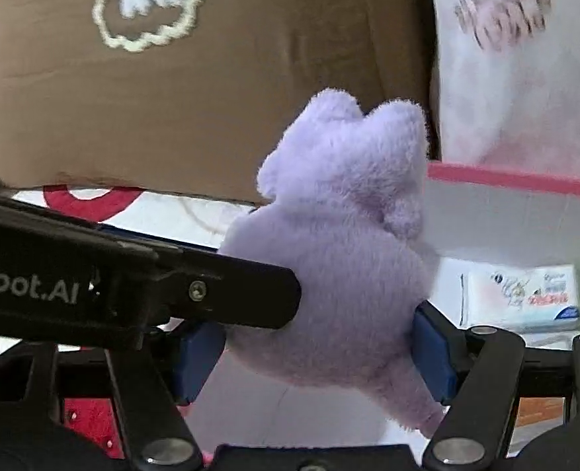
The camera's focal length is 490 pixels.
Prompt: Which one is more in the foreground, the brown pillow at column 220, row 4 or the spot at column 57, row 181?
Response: the brown pillow at column 220, row 4

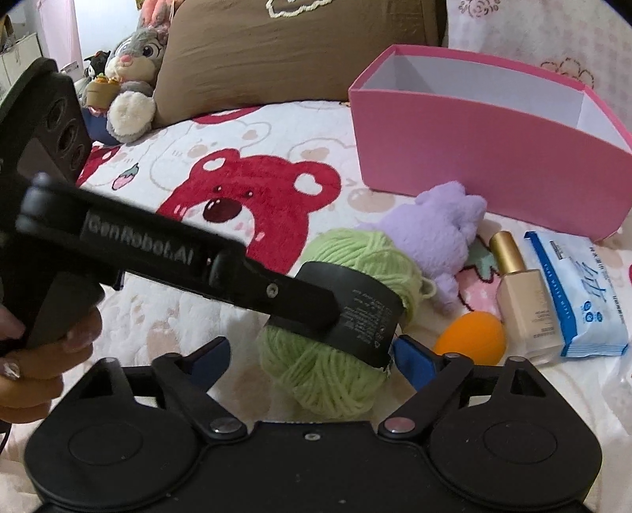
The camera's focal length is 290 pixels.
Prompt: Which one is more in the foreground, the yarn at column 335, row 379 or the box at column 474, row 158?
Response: the yarn

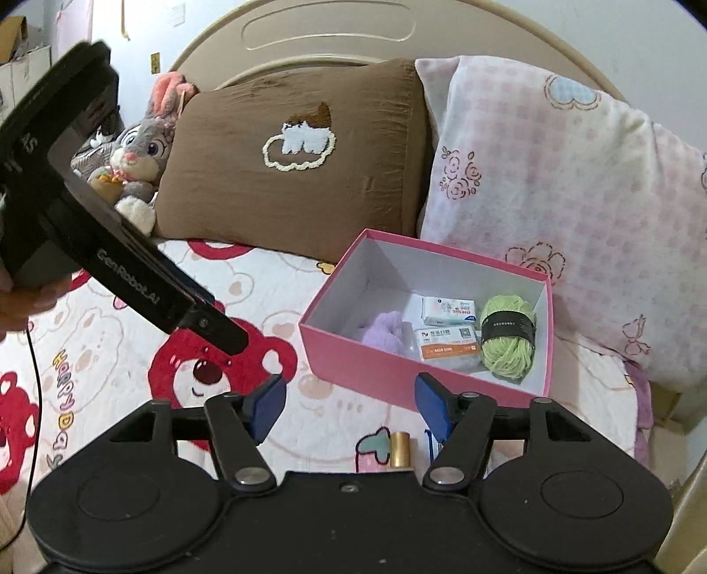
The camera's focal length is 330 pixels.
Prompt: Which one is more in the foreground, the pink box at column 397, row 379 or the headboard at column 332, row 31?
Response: the pink box

